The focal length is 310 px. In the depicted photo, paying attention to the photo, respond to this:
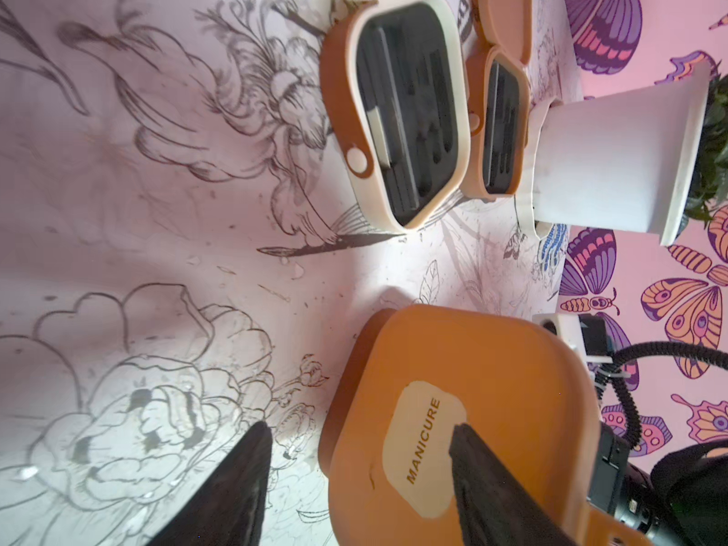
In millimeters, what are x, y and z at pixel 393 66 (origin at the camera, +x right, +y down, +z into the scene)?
(15, -101, 159)

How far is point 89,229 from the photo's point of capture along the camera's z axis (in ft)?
0.30

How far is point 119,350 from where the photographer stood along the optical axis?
102 millimetres

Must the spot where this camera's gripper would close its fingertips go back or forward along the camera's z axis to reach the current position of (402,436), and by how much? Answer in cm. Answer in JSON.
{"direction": "forward", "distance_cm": 4.8}

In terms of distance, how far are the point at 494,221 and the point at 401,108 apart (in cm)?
20.2

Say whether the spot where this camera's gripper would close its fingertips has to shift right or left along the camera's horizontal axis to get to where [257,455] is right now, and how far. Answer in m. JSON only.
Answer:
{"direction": "left", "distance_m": 0.029}

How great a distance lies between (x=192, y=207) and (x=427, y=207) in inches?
5.31

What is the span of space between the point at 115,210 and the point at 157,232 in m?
0.01

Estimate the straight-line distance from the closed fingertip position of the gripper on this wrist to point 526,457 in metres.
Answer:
0.06

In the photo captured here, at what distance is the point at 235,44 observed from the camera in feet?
0.37

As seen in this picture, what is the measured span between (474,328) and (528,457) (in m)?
0.05

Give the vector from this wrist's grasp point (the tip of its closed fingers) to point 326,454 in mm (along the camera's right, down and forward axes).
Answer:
(-21, 47, 80)

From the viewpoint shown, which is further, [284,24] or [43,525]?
[284,24]

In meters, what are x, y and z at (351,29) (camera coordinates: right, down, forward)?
(-0.005, -0.097, 0.130)

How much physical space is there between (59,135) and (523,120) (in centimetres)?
33.4

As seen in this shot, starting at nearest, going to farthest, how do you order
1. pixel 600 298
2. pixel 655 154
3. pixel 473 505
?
pixel 473 505, pixel 655 154, pixel 600 298

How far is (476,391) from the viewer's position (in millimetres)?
131

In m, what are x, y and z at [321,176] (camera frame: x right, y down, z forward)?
(-0.021, -0.045, 0.152)

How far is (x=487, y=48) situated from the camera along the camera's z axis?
0.781ft

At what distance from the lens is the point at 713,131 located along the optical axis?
0.26m

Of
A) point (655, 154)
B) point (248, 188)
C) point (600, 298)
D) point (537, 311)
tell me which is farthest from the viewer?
point (600, 298)

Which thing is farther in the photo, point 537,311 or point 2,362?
point 537,311

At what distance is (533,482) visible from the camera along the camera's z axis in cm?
10.5

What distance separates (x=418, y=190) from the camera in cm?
19.1

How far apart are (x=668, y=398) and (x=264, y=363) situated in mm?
727

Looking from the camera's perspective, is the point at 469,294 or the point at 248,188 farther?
the point at 469,294

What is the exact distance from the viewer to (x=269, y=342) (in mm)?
144
